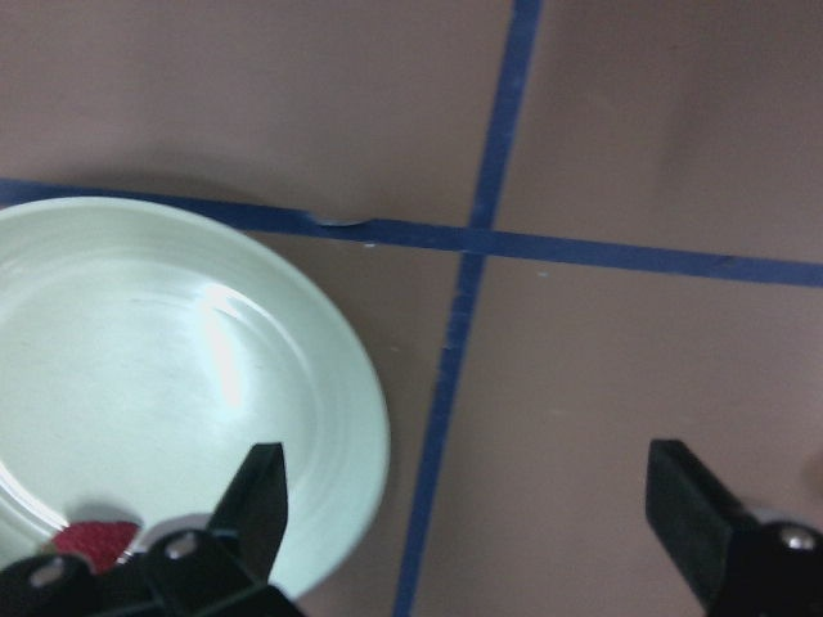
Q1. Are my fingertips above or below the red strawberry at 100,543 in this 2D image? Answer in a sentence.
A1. The fingertips appear above the red strawberry at 100,543 in the 2D image.

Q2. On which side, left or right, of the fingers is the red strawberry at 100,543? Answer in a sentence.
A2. In this image, the red strawberry at 100,543 sits on the gripper's left.

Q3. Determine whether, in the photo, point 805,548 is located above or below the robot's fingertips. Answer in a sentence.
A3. In the photo, point 805,548 is below the robot's fingertips.

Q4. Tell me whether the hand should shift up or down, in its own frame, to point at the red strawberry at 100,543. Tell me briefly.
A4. Shift down.

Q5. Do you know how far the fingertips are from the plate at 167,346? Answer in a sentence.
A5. The gap from the gripper tips to the plate at 167,346 is around 13.3 cm.

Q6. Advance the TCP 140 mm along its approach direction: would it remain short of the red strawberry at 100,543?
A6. No

